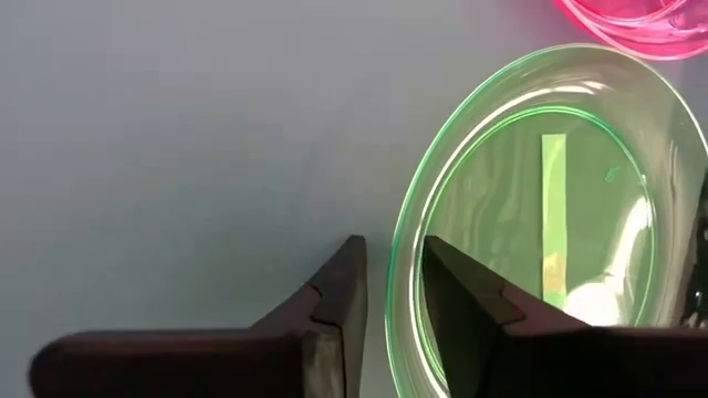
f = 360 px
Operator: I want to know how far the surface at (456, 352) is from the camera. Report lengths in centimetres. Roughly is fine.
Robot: 8 centimeters.
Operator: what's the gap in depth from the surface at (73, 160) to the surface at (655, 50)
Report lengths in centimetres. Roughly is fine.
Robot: 6 centimeters.
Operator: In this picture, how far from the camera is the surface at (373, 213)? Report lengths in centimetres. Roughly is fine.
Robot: 11 centimeters.
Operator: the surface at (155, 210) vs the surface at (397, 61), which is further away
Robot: The surface at (397, 61).
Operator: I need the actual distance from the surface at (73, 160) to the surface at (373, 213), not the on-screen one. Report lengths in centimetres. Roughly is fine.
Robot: 7 centimeters.
